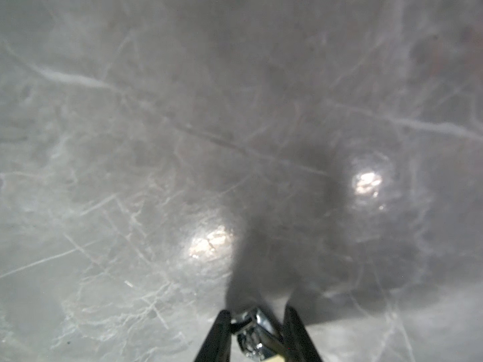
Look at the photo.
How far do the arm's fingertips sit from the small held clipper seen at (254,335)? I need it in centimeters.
0.6 cm away.
